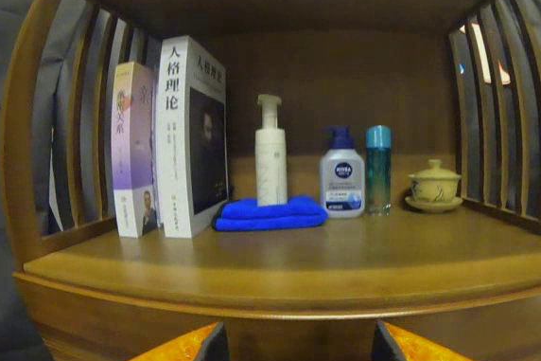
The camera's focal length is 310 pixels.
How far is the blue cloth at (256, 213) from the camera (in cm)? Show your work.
True size ≈ 12.7 cm
Endpoints: (219, 216), (325, 210)
Size in pixels = sqrt((325 - 219)^2 + (216 - 210)^2) = 106 px
Distance from the camera = focal length * true size / size in pixels = 310 * 12.7 / 106 = 37.1 cm
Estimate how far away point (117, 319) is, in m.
0.185
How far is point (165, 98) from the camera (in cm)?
30.3
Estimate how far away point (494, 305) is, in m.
0.170
